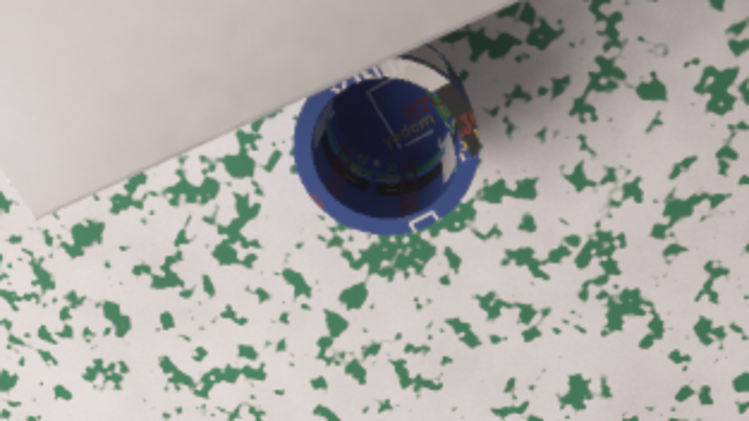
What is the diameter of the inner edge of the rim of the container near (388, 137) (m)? around 0.036 m
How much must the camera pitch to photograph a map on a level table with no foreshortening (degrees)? around 24°
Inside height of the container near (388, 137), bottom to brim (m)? around 0.035 m
